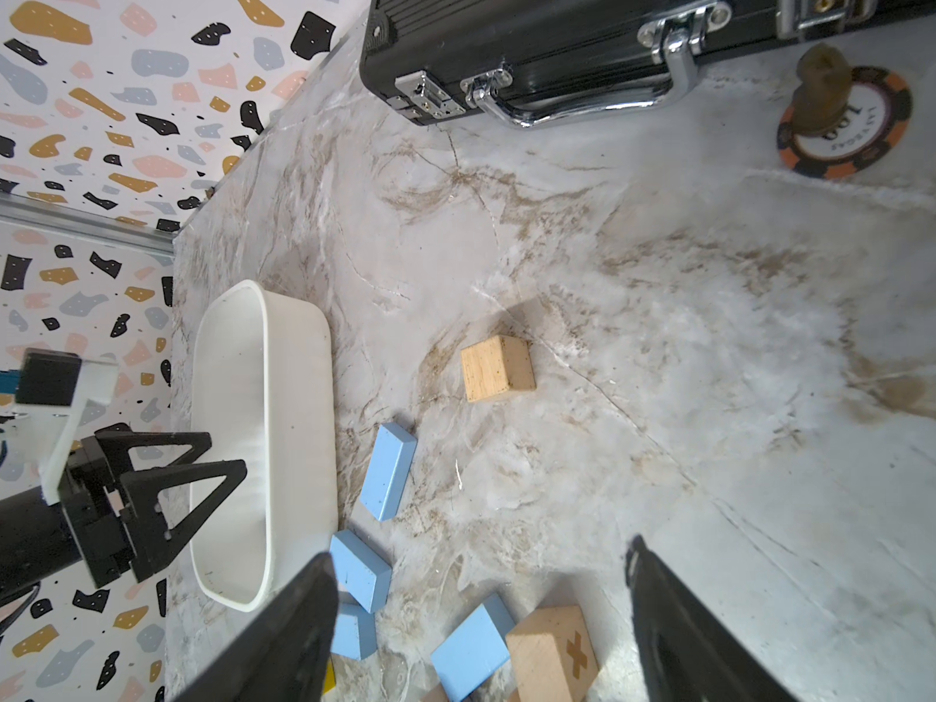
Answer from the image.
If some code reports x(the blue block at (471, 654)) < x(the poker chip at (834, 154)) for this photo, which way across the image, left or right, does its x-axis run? right
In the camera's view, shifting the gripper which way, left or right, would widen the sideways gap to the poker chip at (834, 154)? left
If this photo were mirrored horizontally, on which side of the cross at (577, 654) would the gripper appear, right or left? right
